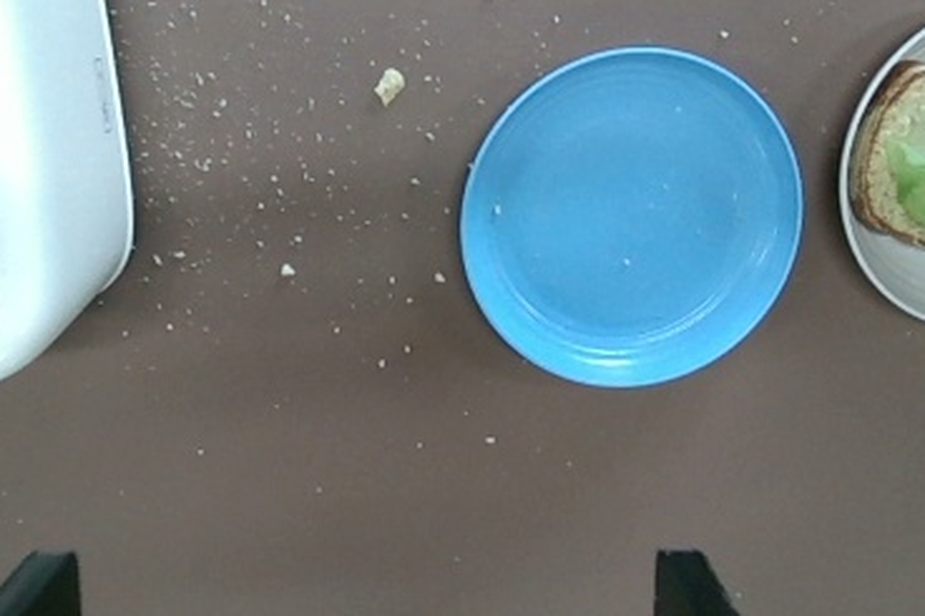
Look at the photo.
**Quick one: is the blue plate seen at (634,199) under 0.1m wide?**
No

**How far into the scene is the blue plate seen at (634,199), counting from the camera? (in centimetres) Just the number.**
56.9

